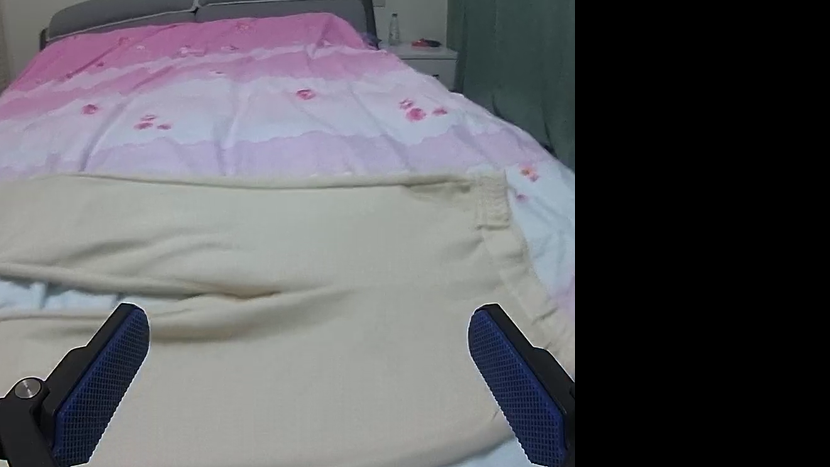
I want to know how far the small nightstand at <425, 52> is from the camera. 2108 mm
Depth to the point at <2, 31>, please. 1781 mm
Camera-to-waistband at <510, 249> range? 434 mm
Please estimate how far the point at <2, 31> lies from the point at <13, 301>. 2466 mm
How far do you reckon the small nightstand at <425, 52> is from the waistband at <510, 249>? 2106 mm
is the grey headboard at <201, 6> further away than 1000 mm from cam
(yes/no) yes
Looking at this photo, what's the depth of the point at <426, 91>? 828 mm
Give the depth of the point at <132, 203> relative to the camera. 543 mm
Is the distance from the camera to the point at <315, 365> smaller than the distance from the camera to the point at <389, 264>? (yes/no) yes
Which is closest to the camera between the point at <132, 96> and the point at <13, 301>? the point at <13, 301>
